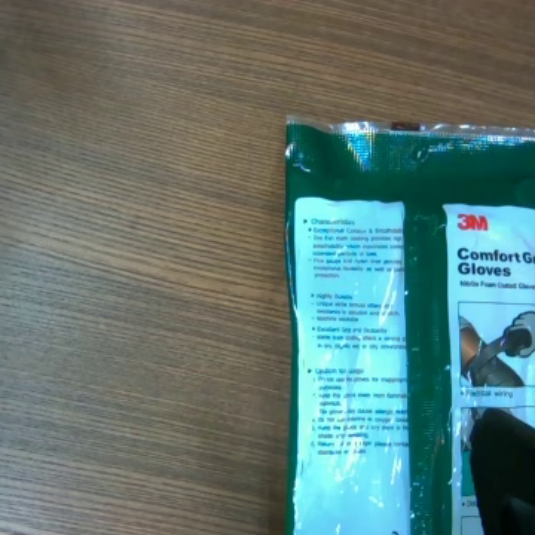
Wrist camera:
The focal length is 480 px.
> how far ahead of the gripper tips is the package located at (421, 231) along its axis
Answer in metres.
0.144 m
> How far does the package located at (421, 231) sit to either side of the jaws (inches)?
3.7 in right
